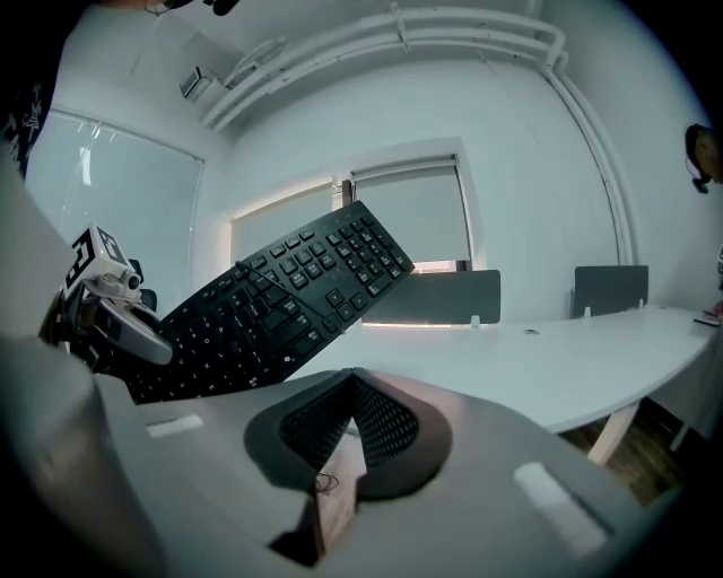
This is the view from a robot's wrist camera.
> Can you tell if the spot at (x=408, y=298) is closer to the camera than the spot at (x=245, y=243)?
Yes.
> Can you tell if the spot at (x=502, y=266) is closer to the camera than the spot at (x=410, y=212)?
Yes.
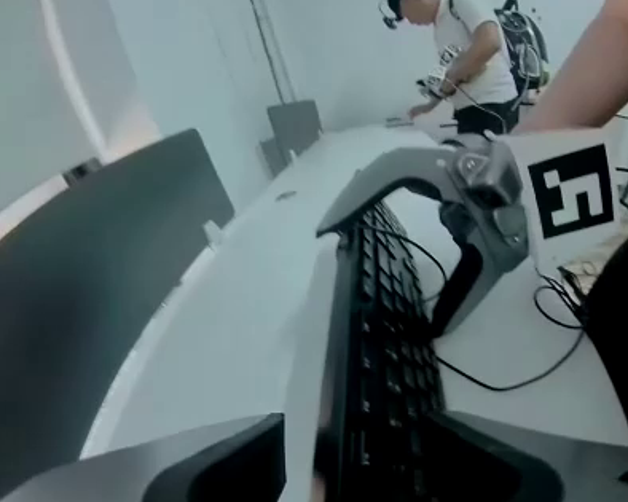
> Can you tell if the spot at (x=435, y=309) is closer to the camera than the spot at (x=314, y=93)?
Yes.
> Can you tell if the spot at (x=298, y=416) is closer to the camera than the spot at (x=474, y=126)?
Yes.
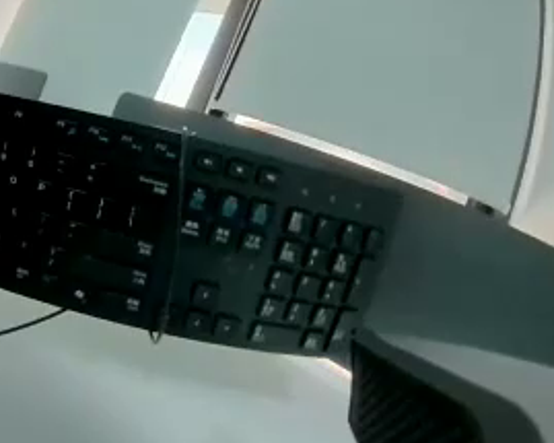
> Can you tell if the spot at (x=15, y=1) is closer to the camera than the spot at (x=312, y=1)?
No.
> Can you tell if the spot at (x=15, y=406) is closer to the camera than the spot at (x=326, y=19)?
Yes.
